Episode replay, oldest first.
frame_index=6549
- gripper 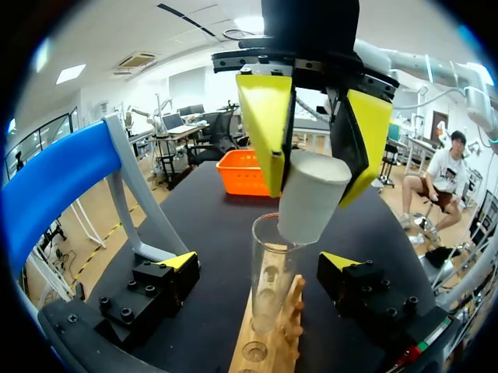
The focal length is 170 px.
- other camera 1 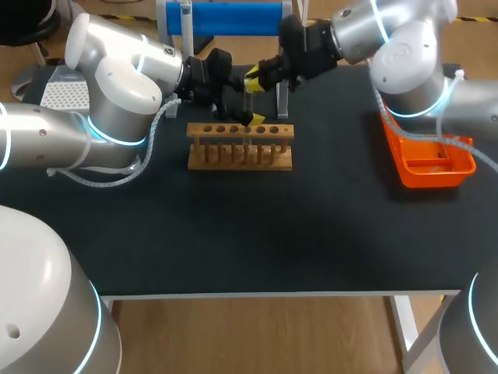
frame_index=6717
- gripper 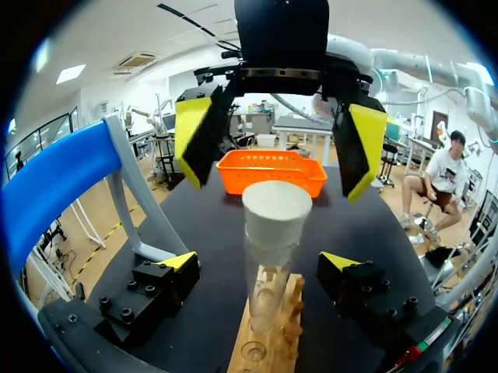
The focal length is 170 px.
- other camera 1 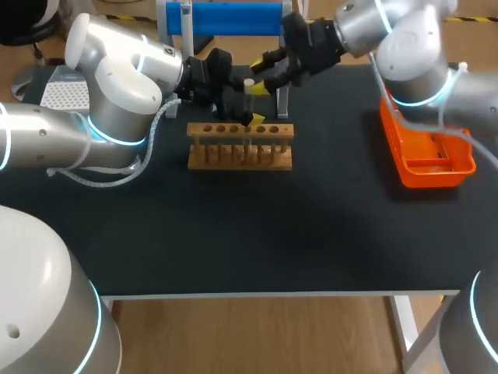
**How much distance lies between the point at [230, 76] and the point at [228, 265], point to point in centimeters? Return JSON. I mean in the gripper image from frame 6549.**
{"answer_cm": 546.0}

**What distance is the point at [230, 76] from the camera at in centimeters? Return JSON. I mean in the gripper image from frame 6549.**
{"answer_cm": 413.2}

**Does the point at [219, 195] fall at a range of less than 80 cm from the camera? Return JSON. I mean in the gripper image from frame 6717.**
{"answer": true}

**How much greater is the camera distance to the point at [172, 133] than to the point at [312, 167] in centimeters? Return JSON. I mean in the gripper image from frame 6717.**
{"answer_cm": 123.8}

